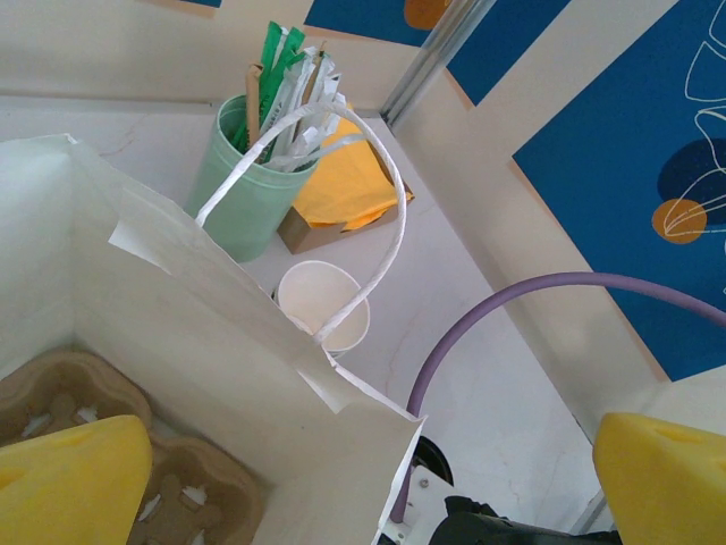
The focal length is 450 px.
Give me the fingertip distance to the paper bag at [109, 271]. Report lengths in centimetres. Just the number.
23.2
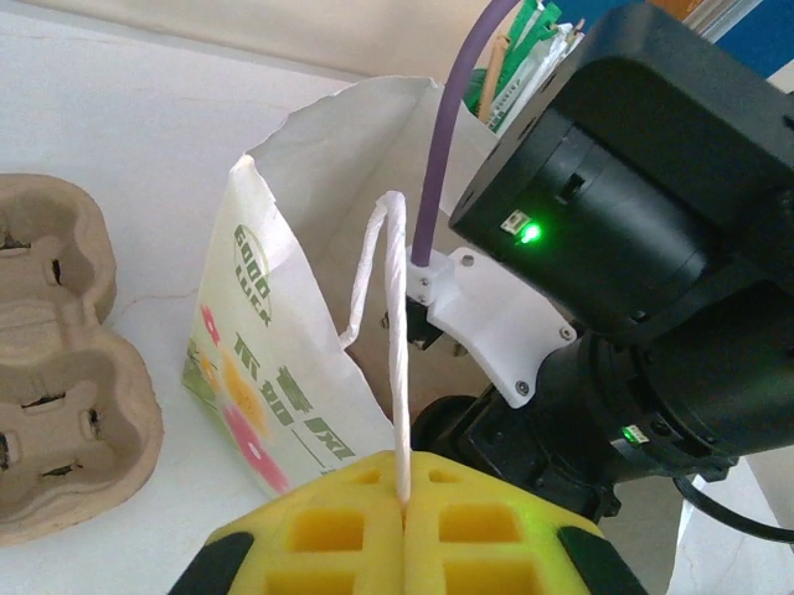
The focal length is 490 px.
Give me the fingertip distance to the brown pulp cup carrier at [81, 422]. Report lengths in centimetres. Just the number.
28.2
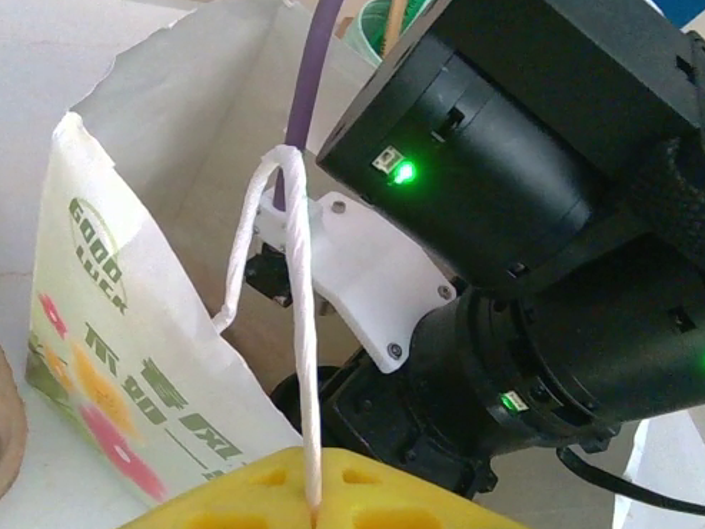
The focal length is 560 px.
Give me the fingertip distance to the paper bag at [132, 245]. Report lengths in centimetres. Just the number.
9.4
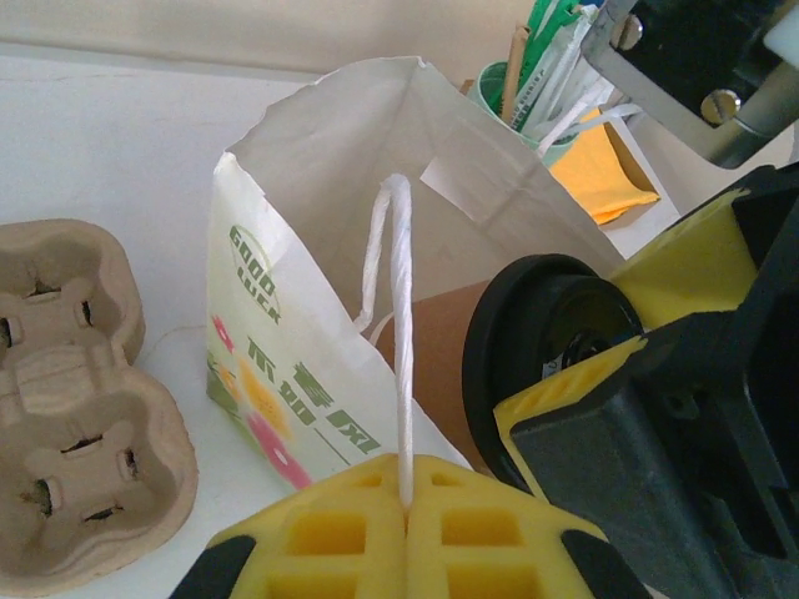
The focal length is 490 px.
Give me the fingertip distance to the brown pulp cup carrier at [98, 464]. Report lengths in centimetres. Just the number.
27.9
